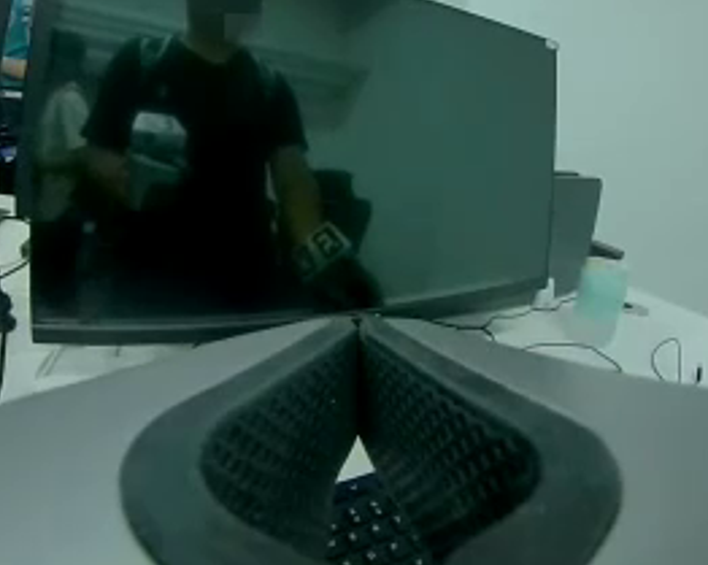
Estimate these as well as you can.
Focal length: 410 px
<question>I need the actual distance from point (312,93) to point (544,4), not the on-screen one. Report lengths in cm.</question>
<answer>207.9 cm</answer>
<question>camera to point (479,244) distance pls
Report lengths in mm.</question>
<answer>515 mm</answer>
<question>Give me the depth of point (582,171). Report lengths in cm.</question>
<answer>170.3 cm</answer>
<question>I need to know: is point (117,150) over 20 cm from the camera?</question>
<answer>Yes</answer>
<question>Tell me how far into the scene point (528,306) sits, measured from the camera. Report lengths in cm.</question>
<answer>78.9 cm</answer>
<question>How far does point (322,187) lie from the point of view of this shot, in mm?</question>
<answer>390 mm</answer>
